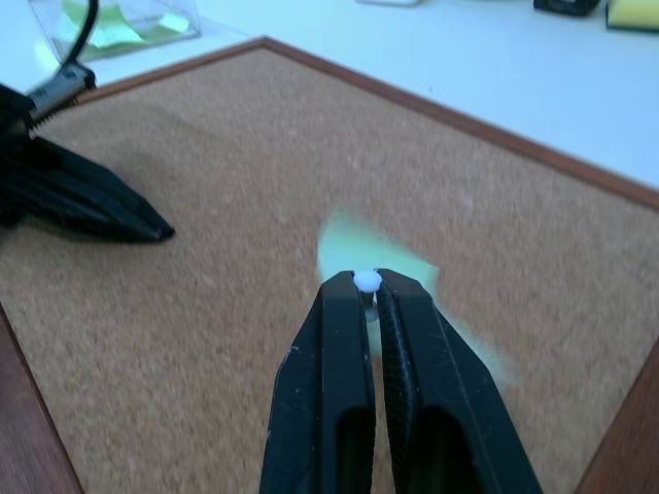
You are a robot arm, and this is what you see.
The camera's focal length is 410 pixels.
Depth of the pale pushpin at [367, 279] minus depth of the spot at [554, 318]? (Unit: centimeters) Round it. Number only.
-6
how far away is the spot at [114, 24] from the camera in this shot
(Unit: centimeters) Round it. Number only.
40
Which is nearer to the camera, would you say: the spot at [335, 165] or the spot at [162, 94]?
spot at [335, 165]
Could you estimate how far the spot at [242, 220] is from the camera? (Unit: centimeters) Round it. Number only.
20
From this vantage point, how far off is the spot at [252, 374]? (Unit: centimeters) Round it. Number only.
14
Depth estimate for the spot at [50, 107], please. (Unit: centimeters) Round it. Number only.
18
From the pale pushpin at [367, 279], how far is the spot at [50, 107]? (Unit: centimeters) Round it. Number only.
17
